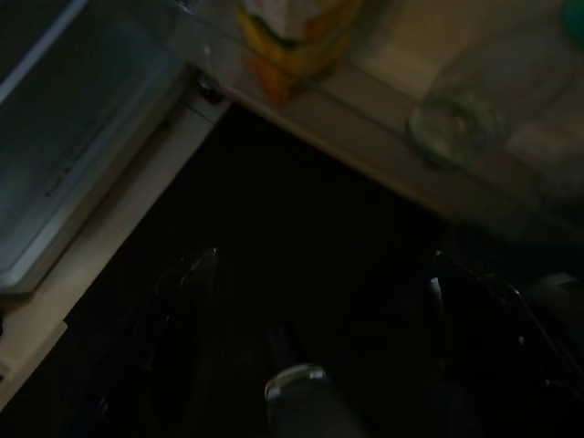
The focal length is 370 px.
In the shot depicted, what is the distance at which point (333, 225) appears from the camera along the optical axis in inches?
18.41

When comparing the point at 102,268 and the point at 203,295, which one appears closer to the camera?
the point at 203,295

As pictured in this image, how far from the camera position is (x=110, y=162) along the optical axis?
0.42m

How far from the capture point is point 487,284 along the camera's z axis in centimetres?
8.2

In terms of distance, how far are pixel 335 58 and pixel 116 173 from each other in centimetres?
31.6

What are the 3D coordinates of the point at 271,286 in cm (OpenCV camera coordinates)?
(-2.9, 8.4, 45.9)

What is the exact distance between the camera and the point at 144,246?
1.497 ft

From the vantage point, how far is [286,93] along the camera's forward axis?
252mm

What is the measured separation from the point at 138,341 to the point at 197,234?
1.329 ft

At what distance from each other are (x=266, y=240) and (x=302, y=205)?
0.06 metres

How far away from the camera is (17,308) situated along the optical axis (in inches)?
17.43

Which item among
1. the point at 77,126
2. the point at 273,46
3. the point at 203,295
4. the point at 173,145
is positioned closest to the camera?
the point at 203,295

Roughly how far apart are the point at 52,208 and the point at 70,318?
0.14m

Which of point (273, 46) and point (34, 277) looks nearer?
point (273, 46)

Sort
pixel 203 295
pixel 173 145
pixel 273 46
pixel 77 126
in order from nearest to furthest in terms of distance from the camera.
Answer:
pixel 203 295 → pixel 273 46 → pixel 77 126 → pixel 173 145

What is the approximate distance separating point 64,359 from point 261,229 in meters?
0.28

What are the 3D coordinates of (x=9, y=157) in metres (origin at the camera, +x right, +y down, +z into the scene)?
(-0.246, -0.052, 0.319)

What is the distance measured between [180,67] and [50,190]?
199 millimetres

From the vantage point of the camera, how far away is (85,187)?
0.41 metres

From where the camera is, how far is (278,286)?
0.46 m

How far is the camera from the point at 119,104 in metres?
0.40

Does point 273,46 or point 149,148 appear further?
point 149,148

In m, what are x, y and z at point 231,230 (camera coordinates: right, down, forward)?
(-0.079, 0.016, 0.463)
